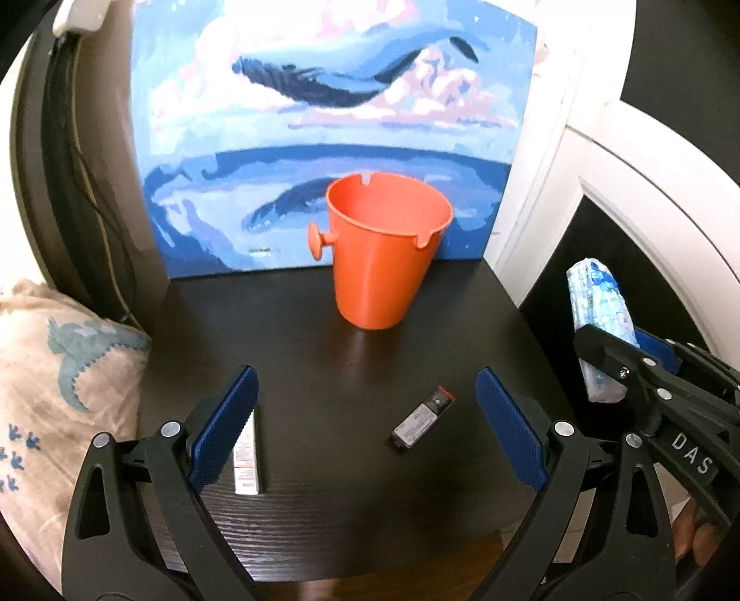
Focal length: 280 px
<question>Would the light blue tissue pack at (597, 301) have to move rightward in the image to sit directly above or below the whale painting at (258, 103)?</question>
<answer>no</answer>
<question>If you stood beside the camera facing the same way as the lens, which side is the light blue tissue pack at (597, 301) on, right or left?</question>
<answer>right</answer>
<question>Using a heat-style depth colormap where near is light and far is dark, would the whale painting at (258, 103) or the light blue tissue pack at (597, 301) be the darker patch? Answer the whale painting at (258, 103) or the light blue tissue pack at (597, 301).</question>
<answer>the whale painting</answer>
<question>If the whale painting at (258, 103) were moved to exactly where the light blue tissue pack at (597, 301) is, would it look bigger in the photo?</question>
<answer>yes</answer>
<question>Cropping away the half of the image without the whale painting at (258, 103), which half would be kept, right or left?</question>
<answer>left</answer>
